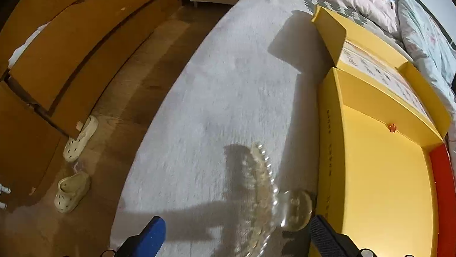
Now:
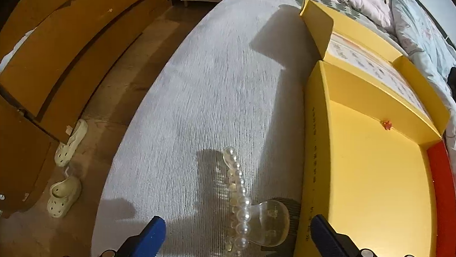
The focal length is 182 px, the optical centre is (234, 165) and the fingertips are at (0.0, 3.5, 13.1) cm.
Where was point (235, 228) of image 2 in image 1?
[265, 213]
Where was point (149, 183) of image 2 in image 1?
[178, 174]
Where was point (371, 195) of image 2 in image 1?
[380, 192]
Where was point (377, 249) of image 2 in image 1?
[379, 247]
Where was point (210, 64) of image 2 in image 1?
[232, 65]
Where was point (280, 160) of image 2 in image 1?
[300, 156]
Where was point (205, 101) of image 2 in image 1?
[230, 99]
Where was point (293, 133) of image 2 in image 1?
[310, 132]
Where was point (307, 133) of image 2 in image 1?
[322, 133]
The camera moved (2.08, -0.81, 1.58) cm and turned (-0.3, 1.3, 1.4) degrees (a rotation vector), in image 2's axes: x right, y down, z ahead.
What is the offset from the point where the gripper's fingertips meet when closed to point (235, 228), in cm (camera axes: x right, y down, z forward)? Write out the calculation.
Match in image 1: (265, 213)
Lens distortion: small
Without the rotation = (265, 213) rotated by (0.3, -1.3, -1.4) degrees = (262, 211)
Parallax in x = 262 - 235 = 27 px
Pixels from centre = 262 - 234 = 28 px
Depth = (focal length · move right - pixels from centre · move ahead) / parallax = (182 · 2.08 - 28 · 1.58) / 27 = (378.56 - 44.24) / 27 = 334.32 / 27 = 12.4 cm
Right of the camera ≈ 0.1 cm
Down from the camera ≈ 4.5 cm
Offset = (right, down, depth) - fingertips = (0.1, 4.5, 12.4) - (0.0, 3.5, 13.1) = (0.1, 1.0, -0.7) cm
If I closed now, would that point be between the fingertips? yes
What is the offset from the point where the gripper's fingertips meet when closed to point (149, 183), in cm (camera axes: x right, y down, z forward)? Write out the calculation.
Match in image 1: (178, 174)
Lens distortion: too large to triangulate
Depth by eye ≈ 16.3 cm
Right of the camera ≈ -8.3 cm
Down from the camera ≈ 1.8 cm
Offset = (right, down, depth) - fingertips = (-8.3, 1.8, 16.3) - (0.0, 3.5, 13.1) = (-8.3, -1.7, 3.2) cm
If I closed now, would that point be between the fingertips? no
